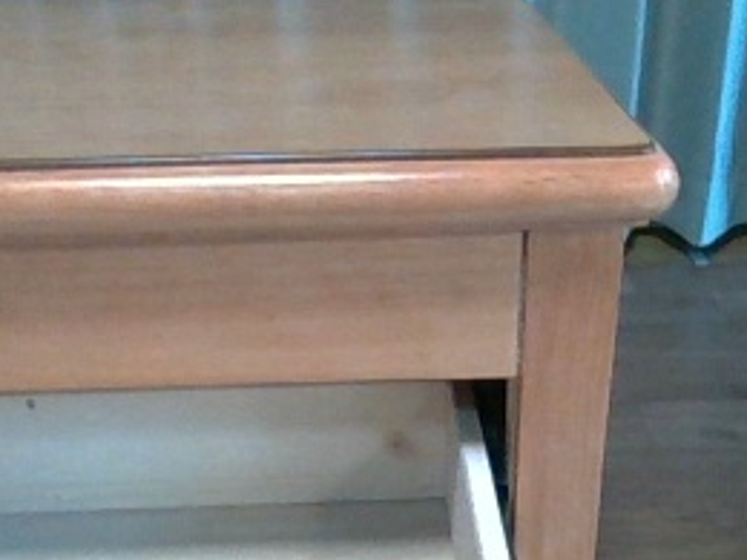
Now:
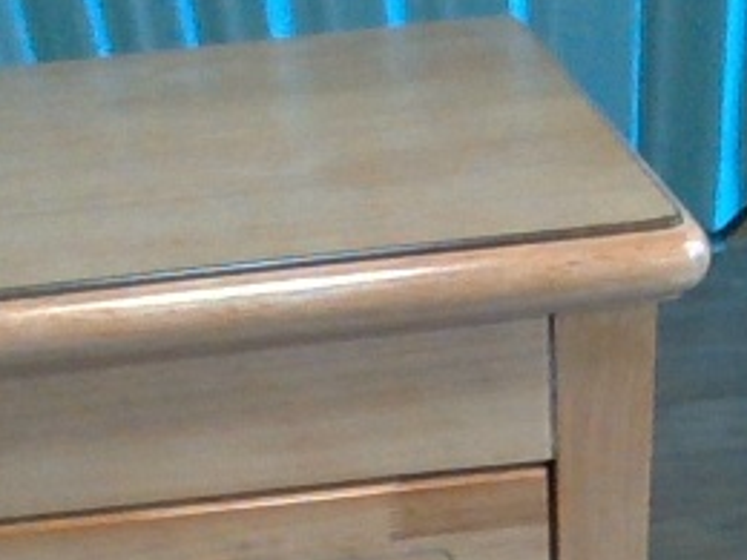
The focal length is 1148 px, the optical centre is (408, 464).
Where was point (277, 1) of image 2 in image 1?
out of view
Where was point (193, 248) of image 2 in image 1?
[191, 142]
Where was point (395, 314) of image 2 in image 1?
[377, 215]
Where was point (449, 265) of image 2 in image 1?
[432, 173]
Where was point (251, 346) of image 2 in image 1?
[238, 236]
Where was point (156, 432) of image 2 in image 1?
[141, 316]
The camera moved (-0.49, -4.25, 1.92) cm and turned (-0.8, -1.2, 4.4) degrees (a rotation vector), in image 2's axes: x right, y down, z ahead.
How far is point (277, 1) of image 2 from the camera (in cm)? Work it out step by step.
In image 1: out of view, so can't triangulate
Estimated depth: about 138.5 cm
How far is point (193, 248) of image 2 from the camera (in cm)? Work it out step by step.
In image 1: (191, 142)
Lens distortion: small
Corrected for the turn = (191, 142) rotated by (0.8, 1.2, -4.4) degrees = (190, 143)
Disparity in y = 143 - 248 = -105 px
Pixels from centre = 143 - 464 = -321 px
Depth = (focal length * move down - pixels from centre * move ahead) / disparity = (1148 * (-4.25) - (-321) * 1.92) / (-105) = (-4879 - (-616.32)) / (-105) = -4262.68 / (-105) = 40.6 cm
